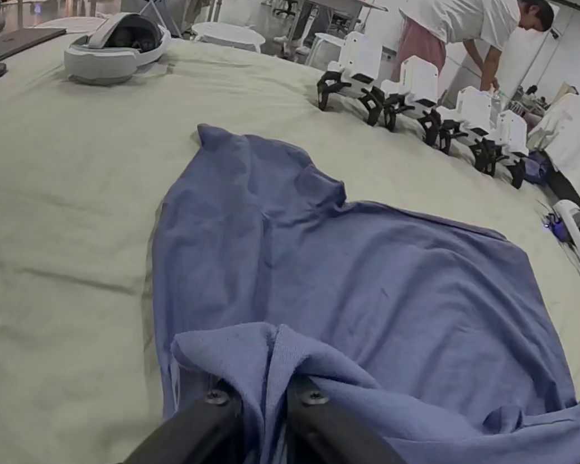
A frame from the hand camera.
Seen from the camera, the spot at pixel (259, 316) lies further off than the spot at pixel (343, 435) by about 18.2 centimetres.
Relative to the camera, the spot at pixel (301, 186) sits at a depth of 38.4 centimetres.
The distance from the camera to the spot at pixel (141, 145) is 37.3 centimetres.
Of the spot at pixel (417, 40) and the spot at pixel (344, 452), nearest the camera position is the spot at pixel (344, 452).
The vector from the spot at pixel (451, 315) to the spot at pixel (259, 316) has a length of 22.4 centimetres.
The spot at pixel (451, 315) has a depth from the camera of 32.5 centimetres.
